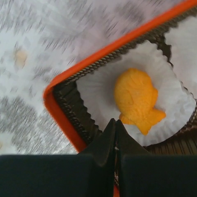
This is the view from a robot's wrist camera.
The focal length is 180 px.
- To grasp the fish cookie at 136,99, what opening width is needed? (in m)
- Approx. 0.033 metres.
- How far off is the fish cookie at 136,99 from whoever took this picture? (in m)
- Approx. 0.139 metres.
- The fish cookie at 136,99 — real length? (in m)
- Approx. 0.056 metres.
